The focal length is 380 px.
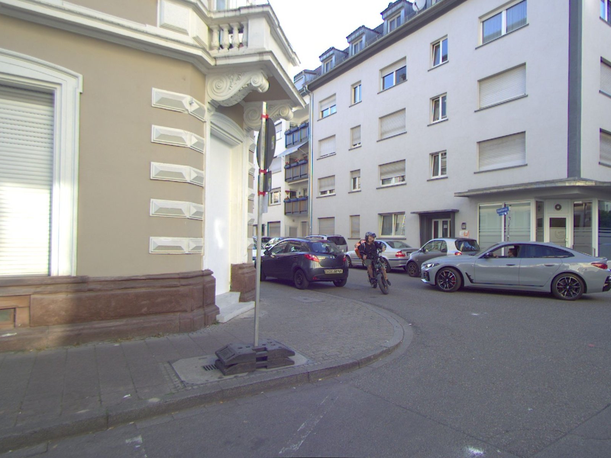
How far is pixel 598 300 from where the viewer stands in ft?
29.2

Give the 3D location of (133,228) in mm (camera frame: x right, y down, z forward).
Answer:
(-2523, -6, 5593)

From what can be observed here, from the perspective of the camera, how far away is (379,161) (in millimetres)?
22061

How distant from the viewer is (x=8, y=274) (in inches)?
199

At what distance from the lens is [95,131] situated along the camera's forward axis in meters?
5.38

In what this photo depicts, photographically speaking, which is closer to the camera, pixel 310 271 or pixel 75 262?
pixel 75 262

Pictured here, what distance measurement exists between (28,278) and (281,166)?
27880mm

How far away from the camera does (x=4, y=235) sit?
16.6 ft

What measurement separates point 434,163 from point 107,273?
18172 millimetres

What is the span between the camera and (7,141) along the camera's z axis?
508 centimetres

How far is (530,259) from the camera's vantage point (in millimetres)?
9683

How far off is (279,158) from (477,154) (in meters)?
18.9

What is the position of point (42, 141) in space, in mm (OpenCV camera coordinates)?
(-3602, -1156, 5288)

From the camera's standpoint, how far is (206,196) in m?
7.14

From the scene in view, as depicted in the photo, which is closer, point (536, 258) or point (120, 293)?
point (120, 293)

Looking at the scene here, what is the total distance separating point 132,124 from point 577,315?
8.49 meters

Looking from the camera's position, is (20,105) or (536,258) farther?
(536,258)

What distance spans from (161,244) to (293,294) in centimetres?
429

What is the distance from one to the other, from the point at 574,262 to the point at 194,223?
9200mm

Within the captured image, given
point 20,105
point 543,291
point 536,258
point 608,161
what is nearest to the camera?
point 20,105

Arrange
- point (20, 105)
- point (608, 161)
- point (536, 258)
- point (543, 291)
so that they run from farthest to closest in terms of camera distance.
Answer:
point (608, 161)
point (543, 291)
point (536, 258)
point (20, 105)

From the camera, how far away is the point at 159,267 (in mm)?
5774

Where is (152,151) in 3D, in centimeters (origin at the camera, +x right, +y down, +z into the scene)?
(-231, -112, 575)
